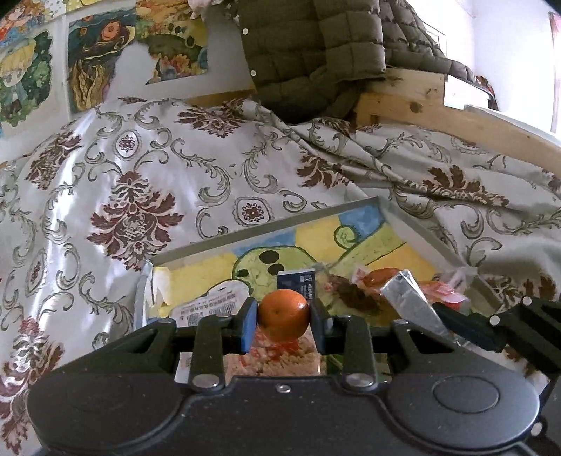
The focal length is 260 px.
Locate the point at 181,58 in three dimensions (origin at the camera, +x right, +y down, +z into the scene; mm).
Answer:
(-376, -673, 735)

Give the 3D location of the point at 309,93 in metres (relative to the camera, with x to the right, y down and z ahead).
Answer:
(0.067, -0.391, 0.609)

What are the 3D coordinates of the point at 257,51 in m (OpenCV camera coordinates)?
(-0.075, -0.550, 0.608)

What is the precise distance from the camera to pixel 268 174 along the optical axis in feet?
1.64

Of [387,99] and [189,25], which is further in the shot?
[189,25]

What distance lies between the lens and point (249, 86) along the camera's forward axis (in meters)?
0.93

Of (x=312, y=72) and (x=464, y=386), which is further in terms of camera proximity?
(x=312, y=72)

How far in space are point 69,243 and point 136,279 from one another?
13.9cm

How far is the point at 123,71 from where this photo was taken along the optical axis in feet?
2.12

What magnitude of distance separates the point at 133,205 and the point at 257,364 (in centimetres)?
35.9

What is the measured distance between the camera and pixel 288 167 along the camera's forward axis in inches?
20.95

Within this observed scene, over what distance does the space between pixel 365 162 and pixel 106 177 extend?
483 millimetres

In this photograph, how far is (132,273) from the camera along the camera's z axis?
1.103ft

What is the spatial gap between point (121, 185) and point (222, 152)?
0.21m

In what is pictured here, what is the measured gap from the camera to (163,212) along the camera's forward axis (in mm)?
405

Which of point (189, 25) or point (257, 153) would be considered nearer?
point (257, 153)

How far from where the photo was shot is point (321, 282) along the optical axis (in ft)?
0.98

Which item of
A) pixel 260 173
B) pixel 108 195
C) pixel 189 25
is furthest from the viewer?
pixel 189 25

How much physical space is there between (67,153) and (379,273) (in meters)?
0.59

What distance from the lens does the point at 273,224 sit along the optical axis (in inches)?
14.33

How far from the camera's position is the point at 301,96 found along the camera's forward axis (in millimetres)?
623

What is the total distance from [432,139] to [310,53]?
0.39 metres

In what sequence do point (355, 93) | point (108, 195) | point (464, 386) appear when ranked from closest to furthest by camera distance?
1. point (464, 386)
2. point (108, 195)
3. point (355, 93)
